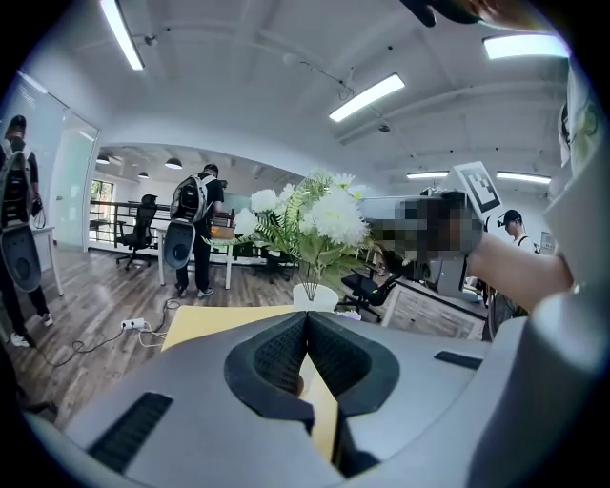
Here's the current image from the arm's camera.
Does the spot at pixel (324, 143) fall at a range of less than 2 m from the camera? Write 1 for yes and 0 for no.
0
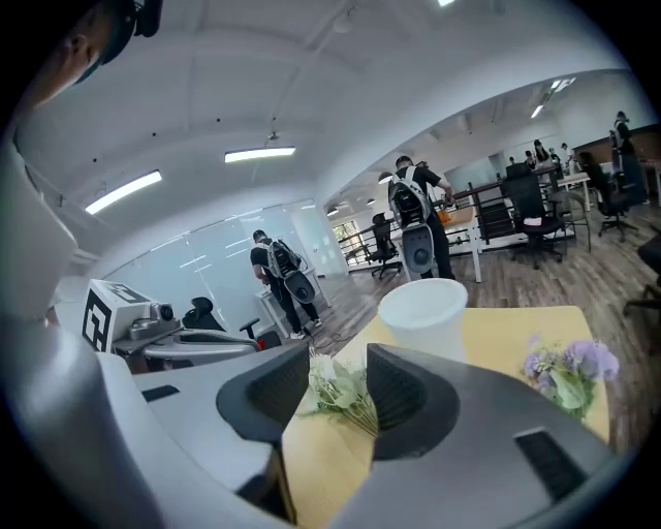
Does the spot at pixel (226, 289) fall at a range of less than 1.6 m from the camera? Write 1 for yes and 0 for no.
0
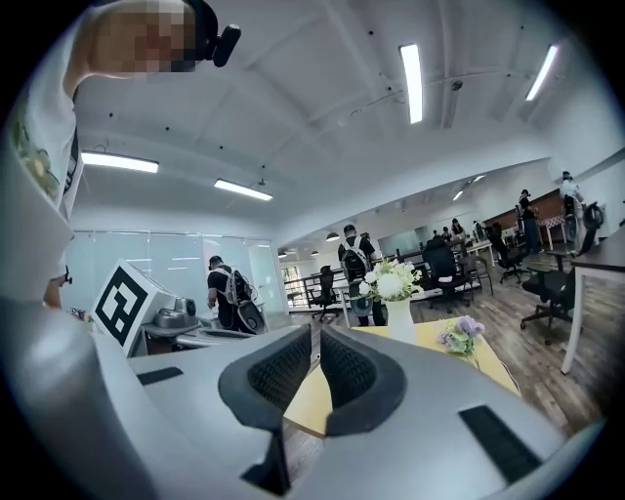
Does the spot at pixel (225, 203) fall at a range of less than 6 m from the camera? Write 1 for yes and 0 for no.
1
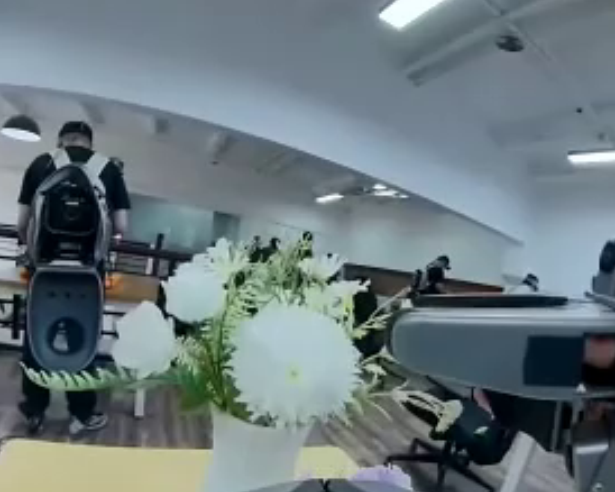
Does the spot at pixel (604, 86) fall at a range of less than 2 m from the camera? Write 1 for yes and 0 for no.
0
